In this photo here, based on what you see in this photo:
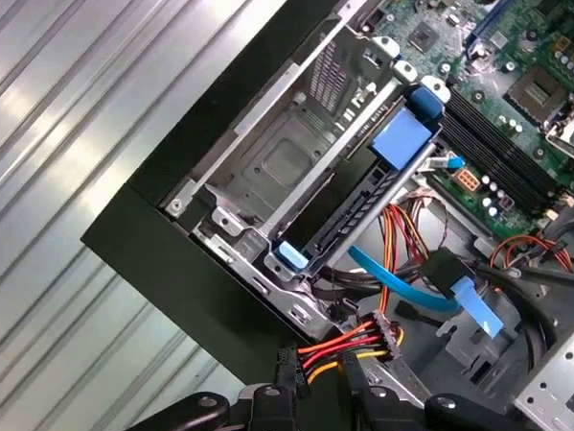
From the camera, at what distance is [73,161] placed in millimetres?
354

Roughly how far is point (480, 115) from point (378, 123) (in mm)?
182

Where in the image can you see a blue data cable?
(398, 282)

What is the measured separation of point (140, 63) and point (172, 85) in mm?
37

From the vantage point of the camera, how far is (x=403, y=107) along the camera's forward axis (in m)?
0.197

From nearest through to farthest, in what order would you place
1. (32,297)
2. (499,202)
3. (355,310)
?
(355,310), (499,202), (32,297)

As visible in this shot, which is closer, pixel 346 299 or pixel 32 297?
pixel 346 299

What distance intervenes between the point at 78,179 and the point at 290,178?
199mm

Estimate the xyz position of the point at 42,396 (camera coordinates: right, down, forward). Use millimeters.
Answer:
(-228, 169, 351)

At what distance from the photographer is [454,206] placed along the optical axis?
0.342 metres

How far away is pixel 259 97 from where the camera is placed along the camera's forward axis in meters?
0.183

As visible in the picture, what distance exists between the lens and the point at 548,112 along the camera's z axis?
0.331 m

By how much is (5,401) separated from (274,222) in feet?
1.123

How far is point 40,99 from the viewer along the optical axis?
13.89 inches

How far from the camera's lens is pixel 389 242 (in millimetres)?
277

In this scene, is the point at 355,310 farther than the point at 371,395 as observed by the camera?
Yes

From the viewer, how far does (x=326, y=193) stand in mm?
198

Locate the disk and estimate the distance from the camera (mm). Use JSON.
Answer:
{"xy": [355, 210], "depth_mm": 200}

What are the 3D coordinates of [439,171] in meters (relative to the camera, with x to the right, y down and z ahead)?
(0.135, -0.039, 0.332)
